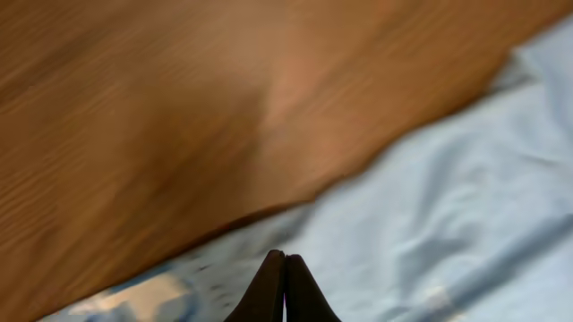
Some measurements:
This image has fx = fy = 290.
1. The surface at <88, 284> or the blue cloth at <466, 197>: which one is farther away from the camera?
The blue cloth at <466, 197>.
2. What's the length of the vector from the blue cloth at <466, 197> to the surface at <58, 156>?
Just about 33.1 centimetres.
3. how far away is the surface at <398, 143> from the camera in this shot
24.0 centimetres from the camera.
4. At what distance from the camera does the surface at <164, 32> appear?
Maybe 19.8 centimetres.
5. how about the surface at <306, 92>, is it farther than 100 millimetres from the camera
Yes.
